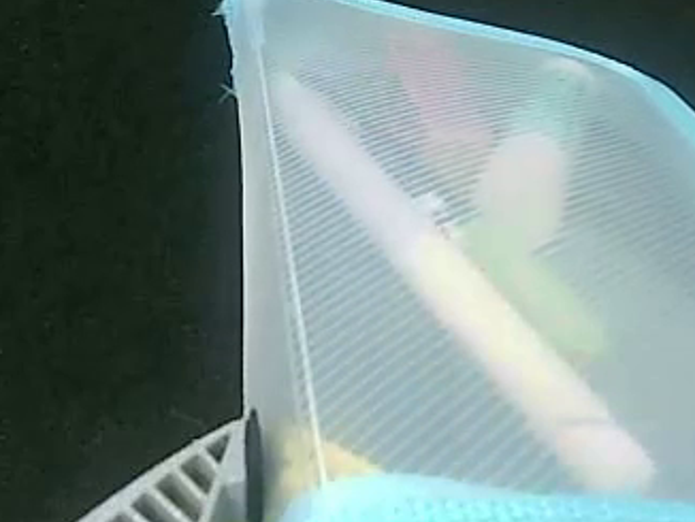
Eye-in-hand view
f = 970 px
In the comparison between the spot at 124,5 and the spot at 133,431, the closer to the camera is the spot at 133,431.
In the comparison between the spot at 644,13 and the spot at 75,171, the closer to the camera is the spot at 75,171.
The depth of the spot at 209,173 is 0.262m.
From the lens, the spot at 192,435 is about 0.234m away.
The spot at 52,271 sits 0.241m from the camera.
Measured in 3D, the distance from the spot at 209,173 to the spot at 124,5 is 0.057m.
